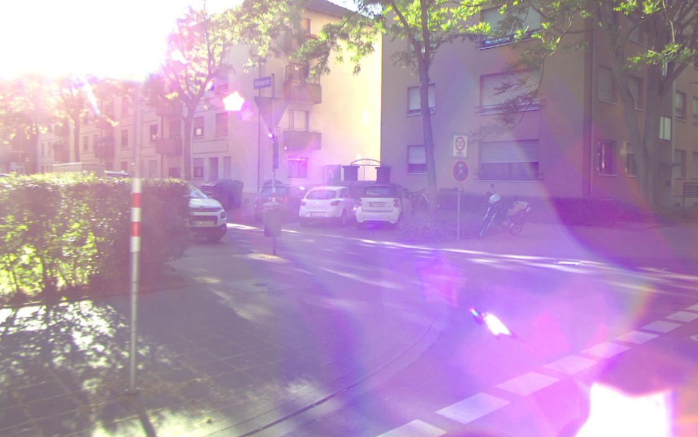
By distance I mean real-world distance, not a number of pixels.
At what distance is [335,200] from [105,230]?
13367mm

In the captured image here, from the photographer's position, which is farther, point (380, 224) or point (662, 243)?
point (380, 224)

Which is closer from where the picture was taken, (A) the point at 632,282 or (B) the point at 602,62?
(A) the point at 632,282

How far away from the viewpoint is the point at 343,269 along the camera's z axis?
9243 millimetres

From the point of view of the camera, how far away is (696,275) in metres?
9.52

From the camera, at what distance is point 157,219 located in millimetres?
7194

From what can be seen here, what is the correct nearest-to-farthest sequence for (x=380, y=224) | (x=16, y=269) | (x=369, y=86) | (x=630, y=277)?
(x=16, y=269) → (x=630, y=277) → (x=380, y=224) → (x=369, y=86)

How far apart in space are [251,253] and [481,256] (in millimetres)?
4718

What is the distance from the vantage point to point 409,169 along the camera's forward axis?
28467 mm

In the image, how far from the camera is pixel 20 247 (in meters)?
6.04

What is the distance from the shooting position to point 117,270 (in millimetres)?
7566

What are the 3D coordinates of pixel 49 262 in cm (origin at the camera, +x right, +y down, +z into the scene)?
(-341, 48, 629)

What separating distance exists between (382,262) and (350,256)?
2.91 ft

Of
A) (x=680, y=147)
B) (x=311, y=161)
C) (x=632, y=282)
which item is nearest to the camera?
(x=632, y=282)

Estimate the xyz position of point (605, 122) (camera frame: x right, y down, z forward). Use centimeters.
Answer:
(1025, -374, 2273)

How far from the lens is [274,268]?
9.10 metres

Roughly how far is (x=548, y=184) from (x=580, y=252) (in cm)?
1074

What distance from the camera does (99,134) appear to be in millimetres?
53881

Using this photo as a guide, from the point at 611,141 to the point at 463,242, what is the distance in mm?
12823

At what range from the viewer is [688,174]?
29.5 m

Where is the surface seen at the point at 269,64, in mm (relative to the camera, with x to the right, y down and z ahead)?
(-4743, -8760, 32420)

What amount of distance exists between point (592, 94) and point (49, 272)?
20.7m

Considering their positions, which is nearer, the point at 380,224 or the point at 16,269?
the point at 16,269
